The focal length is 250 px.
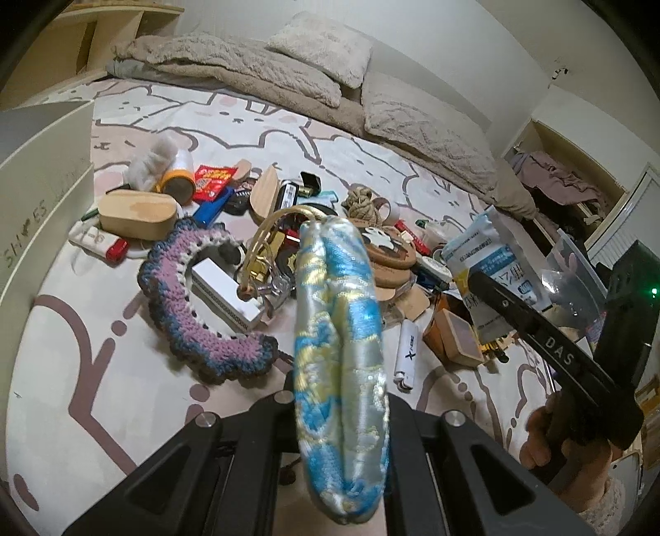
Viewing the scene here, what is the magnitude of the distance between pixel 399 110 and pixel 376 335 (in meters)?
0.939

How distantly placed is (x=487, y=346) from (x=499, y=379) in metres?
0.053

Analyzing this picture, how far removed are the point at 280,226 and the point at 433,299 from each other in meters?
0.213

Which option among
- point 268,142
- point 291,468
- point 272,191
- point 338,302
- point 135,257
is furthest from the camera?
point 268,142

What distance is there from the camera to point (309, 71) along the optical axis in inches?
24.82

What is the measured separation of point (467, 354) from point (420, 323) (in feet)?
0.219

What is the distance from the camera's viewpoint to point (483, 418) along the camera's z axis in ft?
0.703

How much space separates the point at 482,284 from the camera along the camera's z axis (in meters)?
0.164

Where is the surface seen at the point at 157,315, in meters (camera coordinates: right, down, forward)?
(-0.109, 0.022, 0.136)

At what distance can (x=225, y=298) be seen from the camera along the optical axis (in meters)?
0.175

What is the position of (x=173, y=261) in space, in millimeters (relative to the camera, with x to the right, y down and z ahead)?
(-120, -16, 171)

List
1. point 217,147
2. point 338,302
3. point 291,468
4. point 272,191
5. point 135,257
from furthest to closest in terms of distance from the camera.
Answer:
1. point 217,147
2. point 272,191
3. point 135,257
4. point 291,468
5. point 338,302

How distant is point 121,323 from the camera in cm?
14.0

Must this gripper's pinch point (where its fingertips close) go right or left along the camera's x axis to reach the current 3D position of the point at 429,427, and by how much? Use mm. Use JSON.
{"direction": "right", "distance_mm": 35}

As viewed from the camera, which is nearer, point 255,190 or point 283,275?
point 283,275

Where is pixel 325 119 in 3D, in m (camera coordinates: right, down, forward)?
(-0.005, -0.507, 0.674)

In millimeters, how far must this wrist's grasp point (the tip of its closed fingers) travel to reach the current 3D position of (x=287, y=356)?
69

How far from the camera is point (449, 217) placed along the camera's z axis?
56.6 centimetres

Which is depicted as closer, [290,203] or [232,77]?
[290,203]

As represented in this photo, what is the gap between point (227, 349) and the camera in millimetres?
161

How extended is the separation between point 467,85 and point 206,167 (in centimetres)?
139.2

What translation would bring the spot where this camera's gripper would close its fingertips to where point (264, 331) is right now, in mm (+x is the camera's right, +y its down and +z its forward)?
(-49, 5, 64)

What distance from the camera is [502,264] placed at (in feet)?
0.530

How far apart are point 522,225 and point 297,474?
1.478 m

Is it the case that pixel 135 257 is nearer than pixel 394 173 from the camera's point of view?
Yes

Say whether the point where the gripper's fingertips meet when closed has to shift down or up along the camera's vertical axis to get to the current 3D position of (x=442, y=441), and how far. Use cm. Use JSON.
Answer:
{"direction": "down", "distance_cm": 1.7}

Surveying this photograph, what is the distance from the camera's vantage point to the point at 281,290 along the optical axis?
19.8cm
